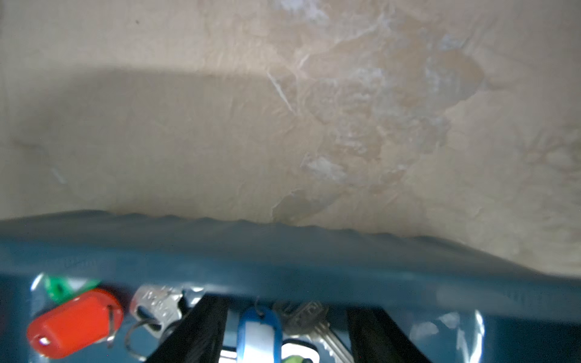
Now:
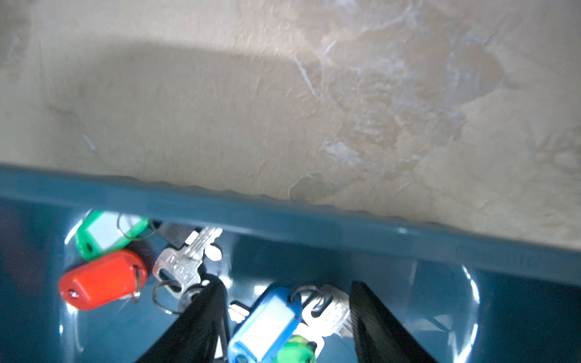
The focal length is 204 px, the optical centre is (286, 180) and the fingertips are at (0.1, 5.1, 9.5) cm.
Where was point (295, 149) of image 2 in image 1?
[275, 167]
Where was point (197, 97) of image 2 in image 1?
[169, 121]
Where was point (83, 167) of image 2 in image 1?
[52, 202]
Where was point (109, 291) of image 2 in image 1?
[81, 336]
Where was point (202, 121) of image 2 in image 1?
[175, 145]
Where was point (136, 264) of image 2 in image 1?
[110, 304]
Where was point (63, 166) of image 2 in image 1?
[30, 204]
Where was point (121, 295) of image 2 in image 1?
[94, 340]
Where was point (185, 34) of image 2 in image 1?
[154, 58]
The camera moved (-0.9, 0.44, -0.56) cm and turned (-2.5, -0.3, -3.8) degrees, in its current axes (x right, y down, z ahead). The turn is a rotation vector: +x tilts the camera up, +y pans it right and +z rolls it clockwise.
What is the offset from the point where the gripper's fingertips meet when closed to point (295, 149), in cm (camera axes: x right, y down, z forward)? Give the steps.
Match in image 1: (275, 167)
Lens distortion: small
Without the rotation = (275, 167) rotated by (2.5, 0.3, 3.8) degrees = (277, 157)
Shift in x = 277 - 295 = -18 px
Pixels from centre = 277 - 286 = -9 px
Depth = (focal length * move right - pixels from centre * move ahead) / shift = (204 * (-0.9) - (-9) * (-0.56)) / (-18) = (-183.6 - 5.04) / (-18) = -188.64 / (-18) = 10.5 cm
Right of the camera = (x - centre x) * depth / focal length = (295 - 286) * 10.5 / 204 = 0.5 cm
Down from the camera = (y - centre y) * depth / focal length = (149 - 180) * 10.5 / 204 = -1.6 cm
Offset = (right, down, depth) - fingertips = (0.5, -1.6, 10.5) - (0.1, 5.1, 9.5) = (0.4, -6.7, 1.0) cm
Would closing now pinch that exact spot? no
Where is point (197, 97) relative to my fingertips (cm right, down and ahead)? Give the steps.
Match in image 1: (169, 121)
Lens distortion: small
Without the rotation = (169, 121) rotated by (2.5, 0.3, 3.8) degrees = (173, 104)
Shift in x = 173 - 197 = -24 px
Pixels from centre = 173 - 286 = -113 px
Depth = (focal length * move right - pixels from centre * move ahead) / shift = (204 * (-0.9) - (-113) * (-0.56)) / (-24) = (-183.6 - 63.28) / (-24) = -246.88 / (-24) = 10.3 cm
Right of the camera: about -4.5 cm
Down from the camera: about -3.9 cm
Offset = (right, down, depth) - fingertips = (-4.5, -3.9, 10.3) - (0.1, 5.1, 9.5) = (-4.6, -9.0, 0.8) cm
Would closing now pinch that exact spot? no
